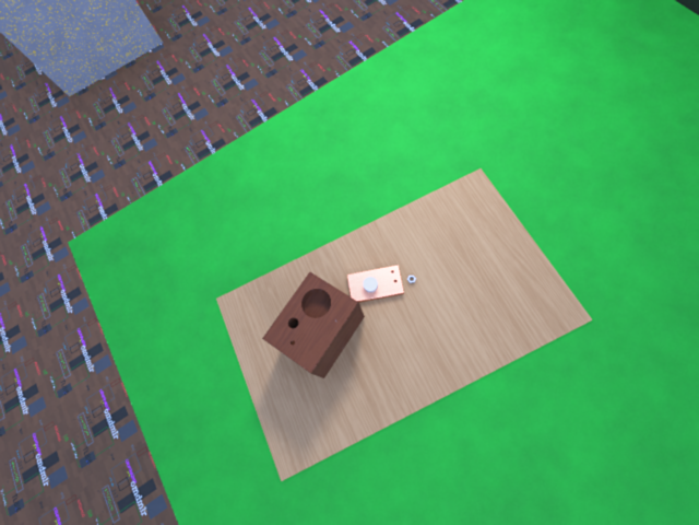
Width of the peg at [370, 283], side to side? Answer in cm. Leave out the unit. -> 2
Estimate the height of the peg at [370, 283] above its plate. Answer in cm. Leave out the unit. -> 1
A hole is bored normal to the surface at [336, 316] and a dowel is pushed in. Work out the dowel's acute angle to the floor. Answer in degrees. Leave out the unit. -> 90
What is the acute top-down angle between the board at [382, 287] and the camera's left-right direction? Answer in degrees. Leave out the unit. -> 9
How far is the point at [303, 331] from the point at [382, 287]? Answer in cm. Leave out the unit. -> 13
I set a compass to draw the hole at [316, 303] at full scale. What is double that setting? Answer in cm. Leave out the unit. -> 4
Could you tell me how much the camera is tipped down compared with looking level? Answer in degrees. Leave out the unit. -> 69
